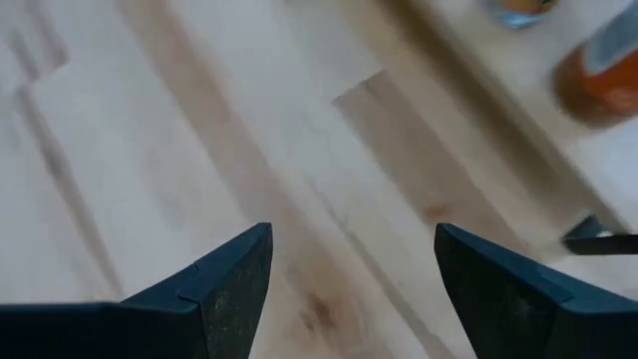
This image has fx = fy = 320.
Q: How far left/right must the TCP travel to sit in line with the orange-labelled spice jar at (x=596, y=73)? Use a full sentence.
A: Centering the tool tip on the orange-labelled spice jar at (x=596, y=73) calls for a sideways translation of 11.2 centimetres right.
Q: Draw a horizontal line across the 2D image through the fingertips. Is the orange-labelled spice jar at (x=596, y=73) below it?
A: No.
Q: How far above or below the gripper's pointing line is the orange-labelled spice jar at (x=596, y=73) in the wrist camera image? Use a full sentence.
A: According to the wrist camera, the orange-labelled spice jar at (x=596, y=73) sits relative to the claw's center line at 5.1 centimetres up.
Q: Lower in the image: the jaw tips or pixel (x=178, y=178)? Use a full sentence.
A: In the image, the jaw tips appear lower than pixel (x=178, y=178).
